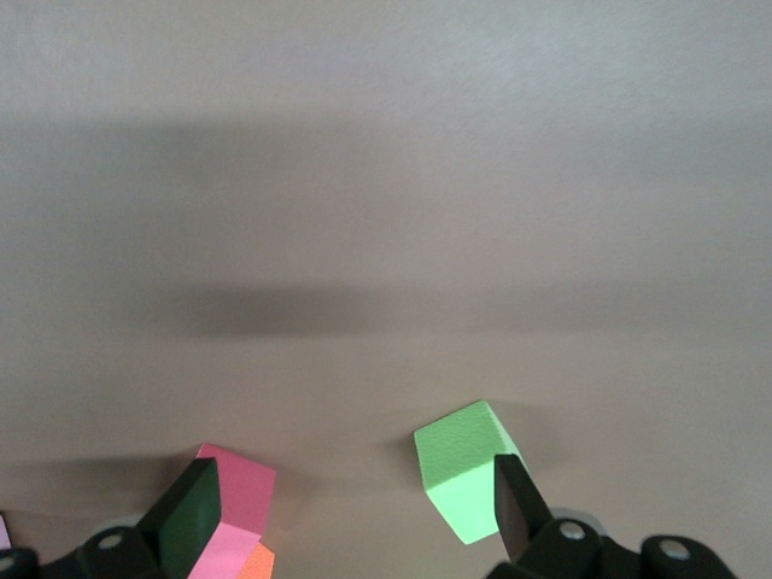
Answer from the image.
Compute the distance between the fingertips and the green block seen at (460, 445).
Estimated at 16.6cm.
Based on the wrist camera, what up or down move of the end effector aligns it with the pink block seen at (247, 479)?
Nudge it 9.6cm down.
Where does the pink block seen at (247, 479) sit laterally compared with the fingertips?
That's 9.0cm left.
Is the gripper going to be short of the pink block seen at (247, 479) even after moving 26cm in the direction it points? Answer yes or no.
no
